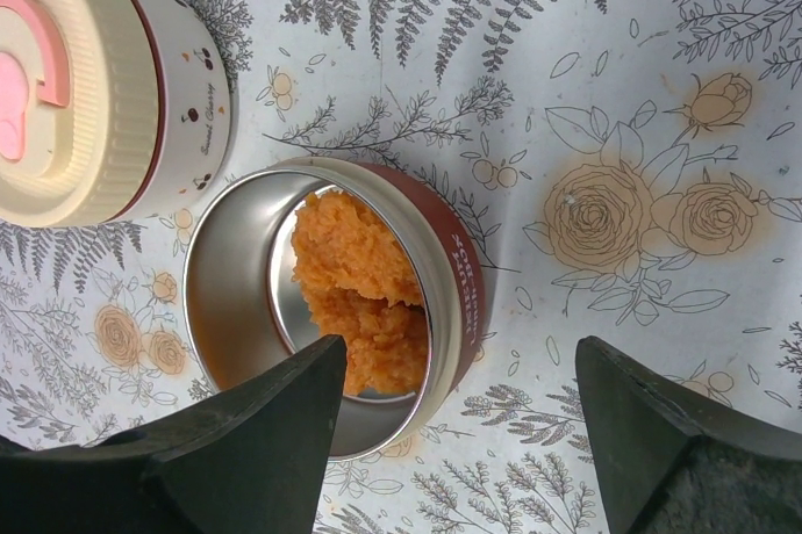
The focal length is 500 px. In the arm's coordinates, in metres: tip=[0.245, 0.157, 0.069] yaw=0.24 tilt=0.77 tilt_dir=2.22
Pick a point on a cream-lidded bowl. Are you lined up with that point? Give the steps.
Cream-lidded bowl: pixel (246, 316)
Where the gripper would land if lowered straight down: (518, 301)
Error right in the image ≈ -0.117 m
Error up in the image ≈ -0.010 m
Image right, in the arm's axes = (cos(yaw), sin(yaw)) = (cos(0.24), sin(0.24)) = (0.971, 0.238)
Image up, in the arm's axes = (-sin(yaw), cos(yaw)) = (-0.238, 0.971)
Move = error right × image right + error up × image up = -0.117 × (0.971, 0.238) + (-0.010) × (-0.238, 0.971) = (-0.111, -0.038) m
Target = tip + move = (0.245, 0.157) + (-0.111, -0.038) = (0.134, 0.119) m
Length of the move = √((-0.111)² + (-0.038)²) = 0.117 m
Lined up (within 0.02 m)? 0.117 ≥ 0.02, so no
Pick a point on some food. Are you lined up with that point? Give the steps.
Food: pixel (353, 272)
Where the gripper would land if lowered straight down: (518, 301)
Error right in the image ≈ -0.051 m
Error up in the image ≈ 0.016 m
Image right, in the arm's axes = (cos(yaw), sin(yaw)) = (cos(0.24), sin(0.24)) = (0.971, 0.238)
Image up, in the arm's axes = (-sin(yaw), cos(yaw)) = (-0.238, 0.971)
Move = error right × image right + error up × image up = -0.051 × (0.971, 0.238) + 0.016 × (-0.238, 0.971) = (-0.053, 0.003) m
Target = tip + move = (0.245, 0.157) + (-0.053, 0.003) = (0.192, 0.160) m
Length of the move = √((-0.053)² + 0.003²) = 0.053 m
Lined up (within 0.02 m)? 0.053 ≥ 0.02, so no
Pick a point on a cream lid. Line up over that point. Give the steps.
Cream lid: pixel (62, 93)
Where the gripper would land if lowered straight down: (518, 301)
Error right in the image ≈ -0.165 m
Error up in the image ≈ 0.084 m
Image right, in the arm's axes = (cos(yaw), sin(yaw)) = (cos(0.24), sin(0.24)) = (0.971, 0.238)
Image up, in the arm's axes = (-sin(yaw), cos(yaw)) = (-0.238, 0.971)
Move = error right × image right + error up × image up = -0.165 × (0.971, 0.238) + 0.084 × (-0.238, 0.971) = (-0.180, 0.042) m
Target = tip + move = (0.245, 0.157) + (-0.180, 0.042) = (0.065, 0.199) m
Length of the move = √((-0.180)² + 0.042²) = 0.185 m
Lined up before the move (within 0.02 m)? 0.185 ≥ 0.02, so no
